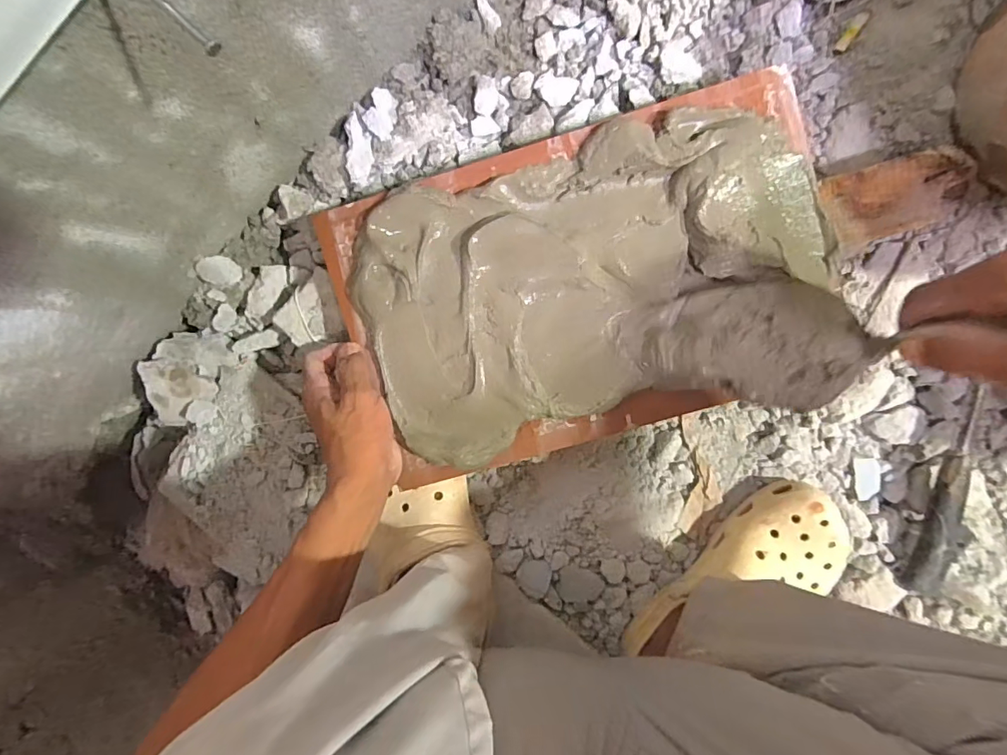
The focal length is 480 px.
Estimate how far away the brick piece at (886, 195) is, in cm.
41.6
